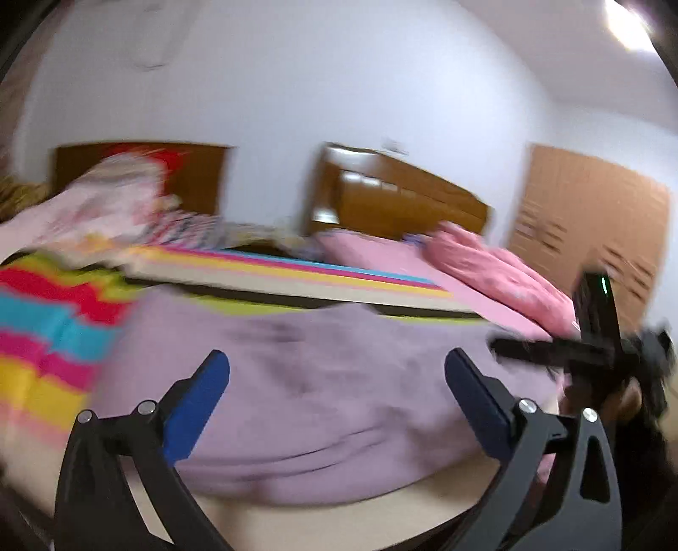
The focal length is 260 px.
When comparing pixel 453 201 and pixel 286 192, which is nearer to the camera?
pixel 286 192

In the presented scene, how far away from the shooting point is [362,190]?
1704 millimetres

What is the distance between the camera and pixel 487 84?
1.78 meters

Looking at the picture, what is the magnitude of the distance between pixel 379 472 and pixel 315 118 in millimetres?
1855

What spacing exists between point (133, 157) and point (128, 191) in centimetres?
30.1

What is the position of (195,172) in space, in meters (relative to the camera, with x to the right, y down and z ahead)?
(-0.898, -0.676, 1.382)

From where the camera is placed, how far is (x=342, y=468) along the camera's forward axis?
16.3 centimetres

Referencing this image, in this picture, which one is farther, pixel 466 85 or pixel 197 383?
pixel 466 85

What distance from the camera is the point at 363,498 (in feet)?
0.47

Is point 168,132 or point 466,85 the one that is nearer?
point 168,132

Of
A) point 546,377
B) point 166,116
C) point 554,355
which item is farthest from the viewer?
point 166,116

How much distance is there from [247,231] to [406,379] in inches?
54.02

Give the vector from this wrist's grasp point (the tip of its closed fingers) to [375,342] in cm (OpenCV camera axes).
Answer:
(4.9, 4.8, 20.4)

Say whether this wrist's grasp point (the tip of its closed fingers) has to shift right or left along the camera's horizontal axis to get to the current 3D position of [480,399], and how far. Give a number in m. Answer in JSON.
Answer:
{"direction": "right", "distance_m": 0.048}

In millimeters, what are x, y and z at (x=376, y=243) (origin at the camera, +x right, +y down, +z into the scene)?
(237, -220, 1576)

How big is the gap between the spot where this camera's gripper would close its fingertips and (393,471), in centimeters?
13.5

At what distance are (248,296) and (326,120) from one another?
5.279 feet

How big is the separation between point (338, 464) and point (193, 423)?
0.14 m

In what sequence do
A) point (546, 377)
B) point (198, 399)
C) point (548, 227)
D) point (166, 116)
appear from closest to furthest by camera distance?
point (198, 399) < point (546, 377) < point (166, 116) < point (548, 227)

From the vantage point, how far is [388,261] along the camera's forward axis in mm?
1250

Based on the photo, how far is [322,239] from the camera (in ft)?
5.14

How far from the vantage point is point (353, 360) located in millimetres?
284

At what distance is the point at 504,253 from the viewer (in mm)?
1397

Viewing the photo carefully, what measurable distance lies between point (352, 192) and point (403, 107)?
0.87m

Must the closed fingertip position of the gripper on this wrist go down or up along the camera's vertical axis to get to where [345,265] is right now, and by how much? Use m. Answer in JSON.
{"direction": "up", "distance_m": 0.102}

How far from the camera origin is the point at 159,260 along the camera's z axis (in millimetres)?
420

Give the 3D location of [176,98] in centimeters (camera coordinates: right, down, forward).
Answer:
(-103.5, -115.7, 113.9)
